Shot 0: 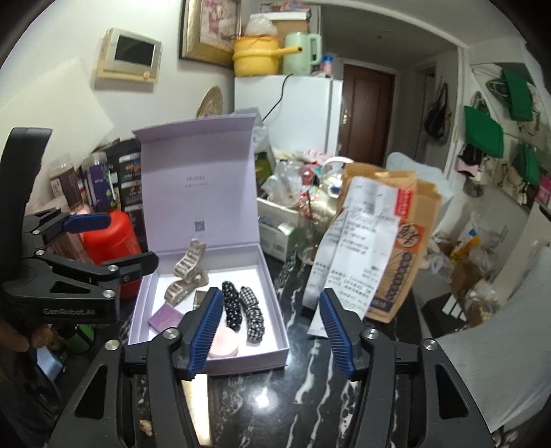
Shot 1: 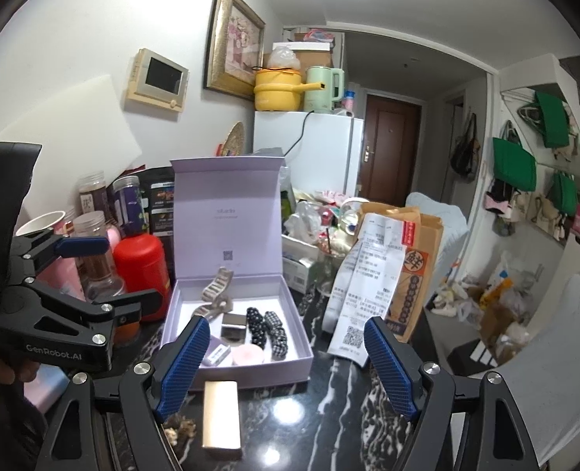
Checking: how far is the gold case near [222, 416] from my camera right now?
22.3 centimeters, roughly.
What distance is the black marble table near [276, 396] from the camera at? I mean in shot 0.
The camera is 22.8 centimeters from the black marble table near [276, 396].
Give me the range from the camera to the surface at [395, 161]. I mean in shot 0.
Close to 69.9 centimeters.
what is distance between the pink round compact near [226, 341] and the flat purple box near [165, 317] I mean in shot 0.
11.4 centimeters
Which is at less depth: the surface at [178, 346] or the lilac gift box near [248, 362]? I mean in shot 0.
The closer one is the surface at [178, 346].
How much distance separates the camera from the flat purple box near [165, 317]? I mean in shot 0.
Roughly 30.1 centimeters.
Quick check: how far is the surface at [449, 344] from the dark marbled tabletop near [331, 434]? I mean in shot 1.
148.3 centimeters
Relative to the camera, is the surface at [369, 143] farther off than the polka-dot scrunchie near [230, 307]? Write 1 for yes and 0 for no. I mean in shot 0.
1
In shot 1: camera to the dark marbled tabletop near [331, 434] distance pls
It's 23.6 centimeters away.
